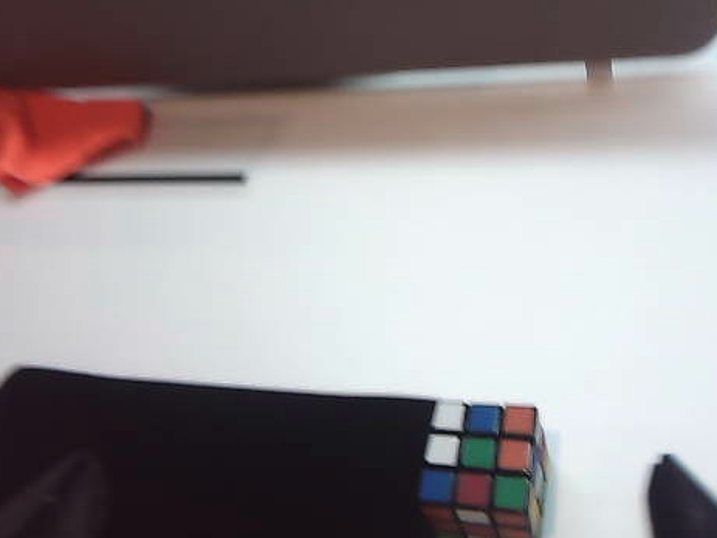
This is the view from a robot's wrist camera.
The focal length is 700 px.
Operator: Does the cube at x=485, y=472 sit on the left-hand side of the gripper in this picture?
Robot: no
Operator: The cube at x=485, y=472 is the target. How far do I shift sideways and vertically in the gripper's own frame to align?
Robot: 2.6 cm right / 21.8 cm down
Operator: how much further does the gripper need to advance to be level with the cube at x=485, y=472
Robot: around 17.1 cm
